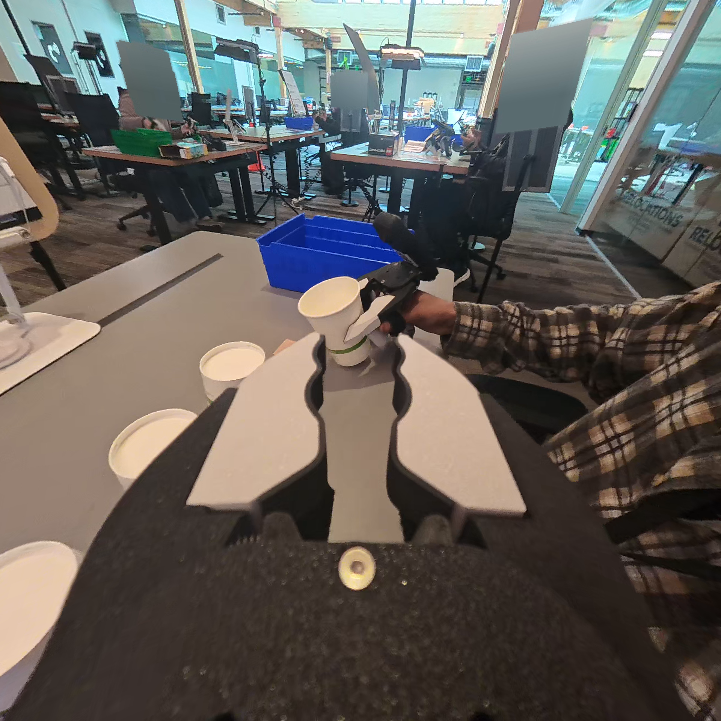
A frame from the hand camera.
Input: Is pixel (291, 163) at less than 700 cm from the camera? Reply YES or NO.
Output: YES
Input: Find the depth of pixel (153, 302). Report lengths in cm. No need to be exact.
Output: 58 cm
Input: So how far away from us is pixel (447, 316) in this picture in cm? No need to be exact.
Output: 45 cm
